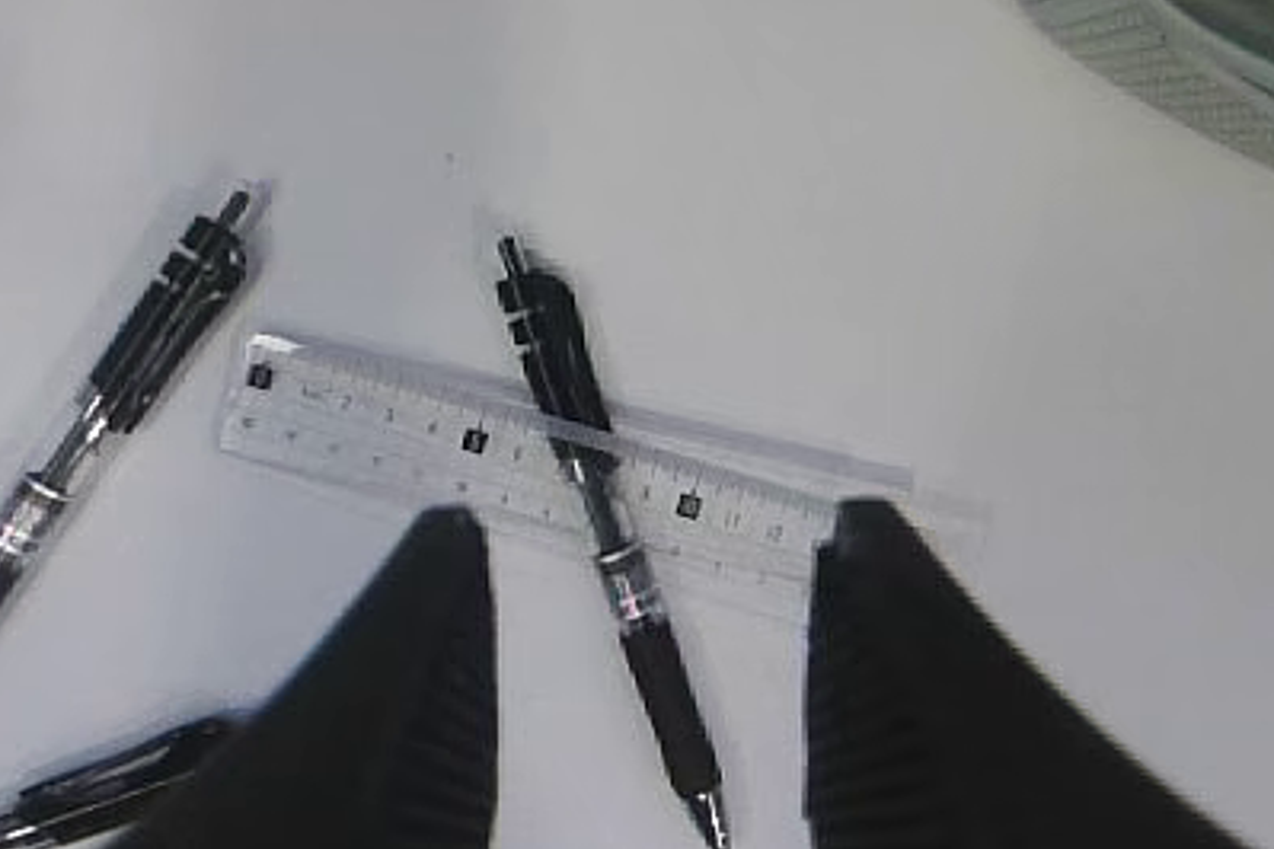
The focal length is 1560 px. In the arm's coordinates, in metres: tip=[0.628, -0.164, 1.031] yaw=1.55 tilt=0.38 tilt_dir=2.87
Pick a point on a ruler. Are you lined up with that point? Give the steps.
Ruler: pixel (729, 512)
Where the gripper would land: (526, 275)
Error right in the image ≈ 0.046 m
Error up in the image ≈ -0.055 m
Image right, in the arm's axes = (cos(yaw), sin(yaw)) = (cos(1.55), sin(1.55)) = (0.021, 1.000)
Image up, in the arm's axes = (-sin(yaw), cos(yaw)) = (-1.000, 0.021)
Move = error right × image right + error up × image up = 0.046 × (0.021, 1.000) + (-0.055) × (-1.000, 0.021) = (0.056, 0.045) m
Target = tip + move = (0.628, -0.164) + (0.056, 0.045) = (0.684, -0.119) m
Distance to move = √(0.056² + 0.045²) = 0.072 m
Lined up (within 0.02 m)? 0.072 ≥ 0.02, so no
